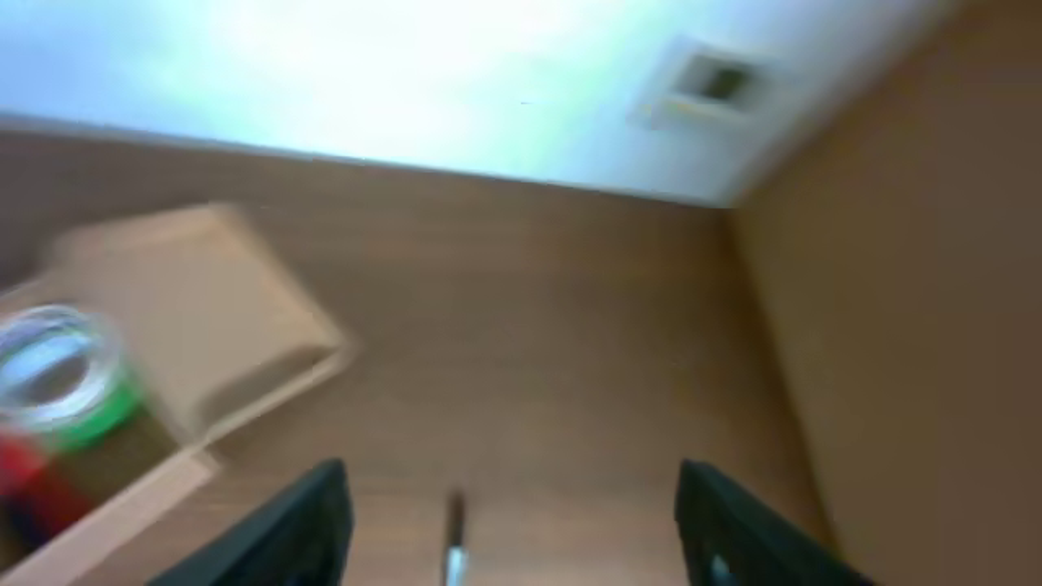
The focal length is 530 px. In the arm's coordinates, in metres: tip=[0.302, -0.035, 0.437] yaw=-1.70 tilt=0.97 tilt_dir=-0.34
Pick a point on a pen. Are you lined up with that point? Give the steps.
Pen: at (453, 551)
Going straight down, the gripper lands at: (374, 563)
Offset right in the picture ≈ 0.069 m
Offset up in the picture ≈ 0.011 m
Picture right, in the arm's axes = (cos(yaw), sin(yaw)) = (cos(-1.70), sin(-1.70)) = (-0.129, -0.992)
Picture up, in the arm's axes = (-sin(yaw), cos(yaw)) = (0.992, -0.129)
Move = offset right * picture right + offset up * picture up = 0.069 * (-0.129, -0.992) + 0.011 * (0.992, -0.129) = (0.002, -0.070) m
Goal = tip + move = (0.302, -0.035) + (0.002, -0.070) = (0.304, -0.105) m
Length of the move = sqrt(0.002^2 + (-0.070)^2) = 0.070 m
Lined up (within 0.02 m)? 0.070 >= 0.02, so no
